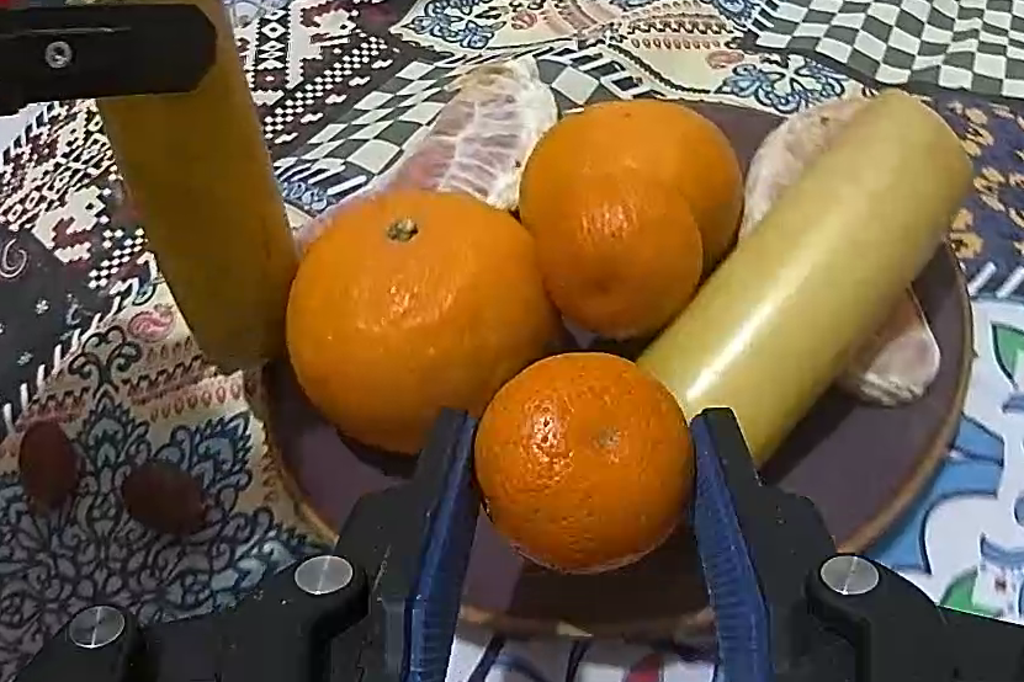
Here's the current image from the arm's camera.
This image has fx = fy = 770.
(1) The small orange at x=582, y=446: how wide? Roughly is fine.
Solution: 3 cm
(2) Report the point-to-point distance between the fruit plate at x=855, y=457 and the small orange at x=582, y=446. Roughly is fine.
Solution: 9 cm
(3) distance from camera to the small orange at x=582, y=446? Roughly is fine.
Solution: 10 cm
